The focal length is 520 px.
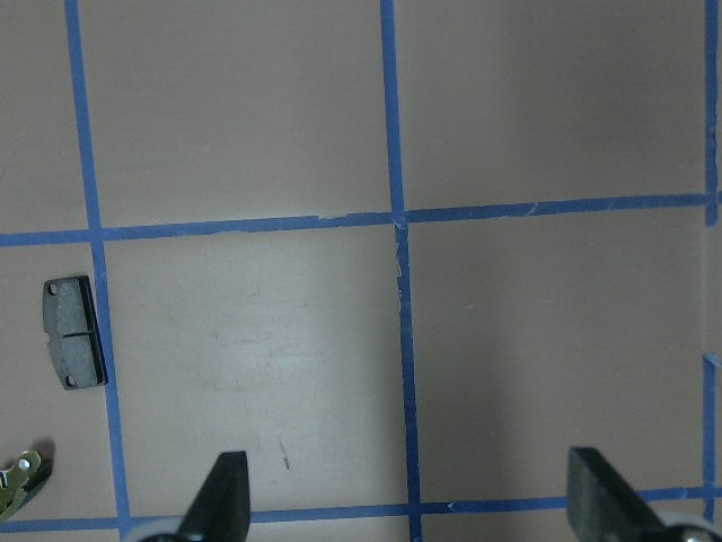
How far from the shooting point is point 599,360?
0.42 metres

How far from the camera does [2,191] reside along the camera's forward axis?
0.41 meters

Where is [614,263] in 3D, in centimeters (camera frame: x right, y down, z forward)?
(19.7, -0.7, 41.2)

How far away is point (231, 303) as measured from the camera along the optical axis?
420mm

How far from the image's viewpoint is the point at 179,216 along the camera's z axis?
1.359 feet

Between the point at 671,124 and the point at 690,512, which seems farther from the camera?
the point at 690,512

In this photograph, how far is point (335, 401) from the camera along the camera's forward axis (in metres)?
0.43

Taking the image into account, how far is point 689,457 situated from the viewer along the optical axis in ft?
1.39

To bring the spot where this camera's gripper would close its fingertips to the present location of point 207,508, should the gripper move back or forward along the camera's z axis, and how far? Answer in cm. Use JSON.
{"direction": "back", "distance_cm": 4.5}

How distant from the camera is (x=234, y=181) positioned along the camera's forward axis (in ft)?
1.35

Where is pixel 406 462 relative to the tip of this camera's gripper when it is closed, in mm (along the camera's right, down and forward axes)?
(23, 98, 269)

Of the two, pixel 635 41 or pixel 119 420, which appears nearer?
pixel 635 41

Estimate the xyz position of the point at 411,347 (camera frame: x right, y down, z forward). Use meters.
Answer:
(0.038, 0.060, 0.421)

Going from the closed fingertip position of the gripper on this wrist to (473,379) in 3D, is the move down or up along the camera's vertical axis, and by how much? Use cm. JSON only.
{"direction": "down", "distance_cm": 2.9}

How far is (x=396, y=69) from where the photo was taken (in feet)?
1.32

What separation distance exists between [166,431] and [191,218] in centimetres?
17.6

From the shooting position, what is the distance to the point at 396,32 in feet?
1.31

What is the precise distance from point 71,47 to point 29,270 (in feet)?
0.58

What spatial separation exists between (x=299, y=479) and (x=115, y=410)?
0.16 metres

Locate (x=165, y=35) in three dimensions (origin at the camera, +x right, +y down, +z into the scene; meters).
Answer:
(-0.153, -0.183, 0.402)

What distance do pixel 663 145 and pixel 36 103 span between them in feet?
1.60

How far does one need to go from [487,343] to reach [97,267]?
318 millimetres

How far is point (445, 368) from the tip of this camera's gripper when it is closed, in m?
0.27

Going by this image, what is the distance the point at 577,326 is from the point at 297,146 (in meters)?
0.26
